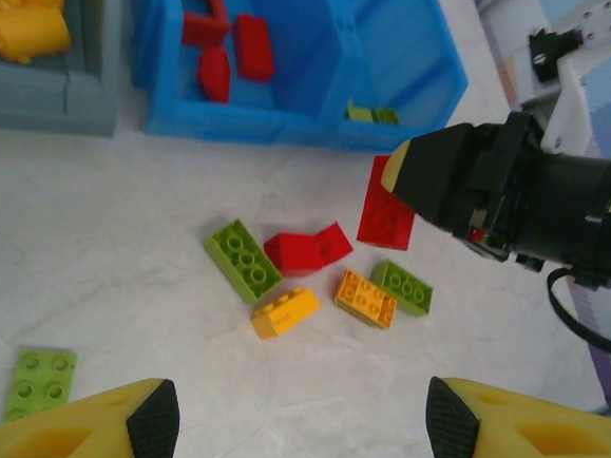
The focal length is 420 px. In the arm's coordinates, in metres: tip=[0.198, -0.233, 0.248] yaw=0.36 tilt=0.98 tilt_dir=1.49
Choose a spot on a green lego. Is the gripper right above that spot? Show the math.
Green lego: at (242, 260)
Going straight down, the gripper lands at: (117, 411)
Error right in the image ≈ 0.077 m
Error up in the image ≈ 0.116 m
Image right, in the arm's axes = (cos(yaw), sin(yaw)) = (cos(0.36), sin(0.36)) = (0.936, 0.352)
Image up, in the arm's axes = (-sin(yaw), cos(yaw)) = (-0.352, 0.936)
Move = error right × image right + error up × image up = 0.077 × (0.936, 0.352) + 0.116 × (-0.352, 0.936) = (0.031, 0.136) m
Target = tip + move = (0.198, -0.233) + (0.031, 0.136) = (0.229, -0.097) m
Length of the move = √(0.031² + 0.136²) = 0.139 m
Lined up (within 0.02 m)? 0.139 ≥ 0.02, so no
